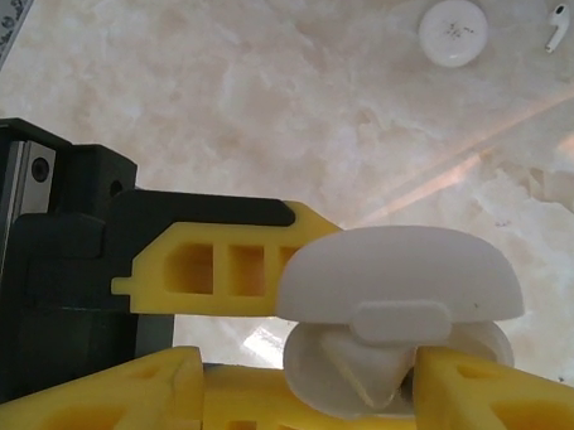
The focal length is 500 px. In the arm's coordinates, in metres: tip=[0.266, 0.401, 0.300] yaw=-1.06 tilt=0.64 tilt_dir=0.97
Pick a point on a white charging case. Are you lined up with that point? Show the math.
White charging case: pixel (406, 276)
Spot straight below the gripper: (312, 367)
Error right in the image ≈ 0.019 m
Error up in the image ≈ 0.018 m
Image right, in the arm's axes = (cos(yaw), sin(yaw)) = (cos(-1.06), sin(-1.06)) = (0.489, -0.872)
Image up, in the arm's axes = (-sin(yaw), cos(yaw)) = (0.872, 0.489)
Move = error right * image right + error up * image up = 0.019 * (0.489, -0.872) + 0.018 * (0.872, 0.489) = (0.025, -0.008) m
New position = tip + move = (0.266, 0.401) + (0.025, -0.008) = (0.291, 0.393) m
Distance to move = sqrt(0.025^2 + (-0.008)^2) = 0.026 m
Lined up (within 0.02 m)? 0.026 >= 0.02, so no
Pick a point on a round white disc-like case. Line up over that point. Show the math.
Round white disc-like case: pixel (453, 32)
Spot straight below the gripper: (312, 367)
Error right in the image ≈ 0.025 m
Error up in the image ≈ 0.173 m
Image right, in the arm's axes = (cos(yaw), sin(yaw)) = (cos(-1.06), sin(-1.06)) = (0.489, -0.872)
Image up, in the arm's axes = (-sin(yaw), cos(yaw)) = (0.872, 0.489)
Move = error right * image right + error up * image up = 0.025 * (0.489, -0.872) + 0.173 * (0.872, 0.489) = (0.163, 0.063) m
New position = tip + move = (0.266, 0.401) + (0.163, 0.063) = (0.429, 0.464) m
Distance to move = sqrt(0.163^2 + 0.063^2) = 0.175 m
Lined up to begin with (within 0.02 m)? 0.175 >= 0.02, so no
